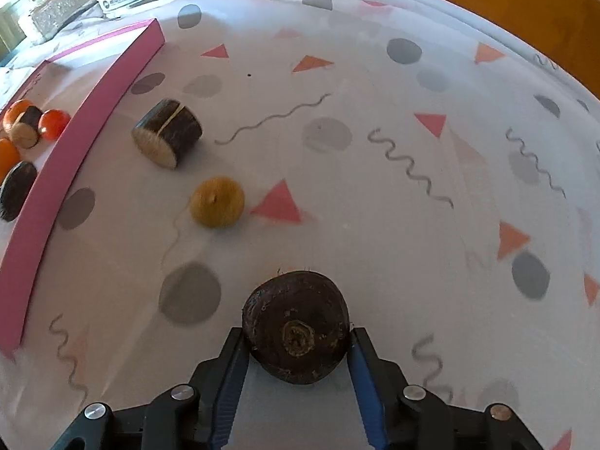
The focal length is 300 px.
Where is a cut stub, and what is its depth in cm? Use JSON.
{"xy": [169, 131], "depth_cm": 13.9}
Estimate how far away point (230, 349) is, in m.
0.101
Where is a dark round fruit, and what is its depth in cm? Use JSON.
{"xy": [294, 318], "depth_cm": 10.8}
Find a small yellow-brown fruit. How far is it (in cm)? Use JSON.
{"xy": [218, 199], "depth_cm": 13.3}
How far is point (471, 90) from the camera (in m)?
0.190
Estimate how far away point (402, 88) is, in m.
0.192
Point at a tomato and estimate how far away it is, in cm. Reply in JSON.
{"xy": [60, 120], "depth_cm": 16.1}
